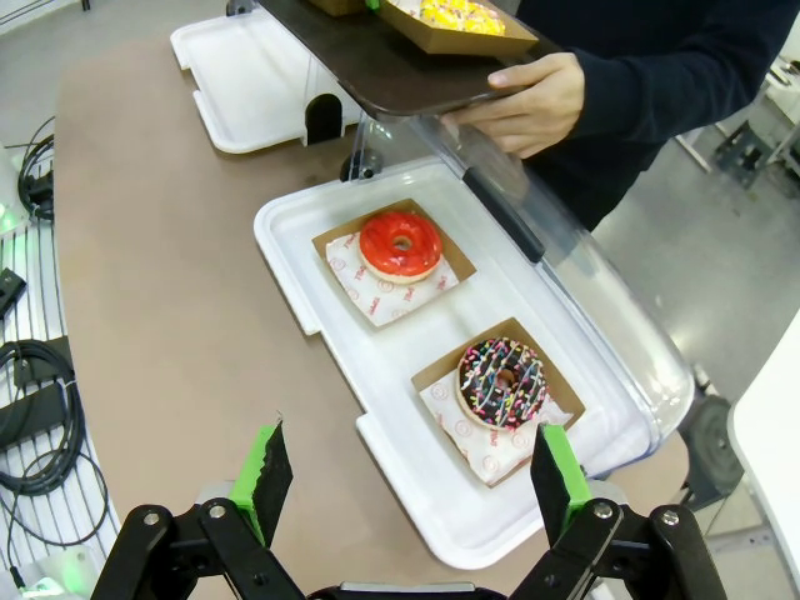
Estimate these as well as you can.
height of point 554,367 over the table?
36 mm

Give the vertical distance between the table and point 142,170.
0 mm

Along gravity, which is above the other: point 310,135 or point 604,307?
point 604,307

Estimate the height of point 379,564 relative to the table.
0 mm

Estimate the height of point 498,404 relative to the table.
40 mm

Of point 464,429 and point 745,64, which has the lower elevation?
point 464,429

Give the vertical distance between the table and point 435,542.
22 mm

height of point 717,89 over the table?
289 mm

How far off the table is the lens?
431 mm

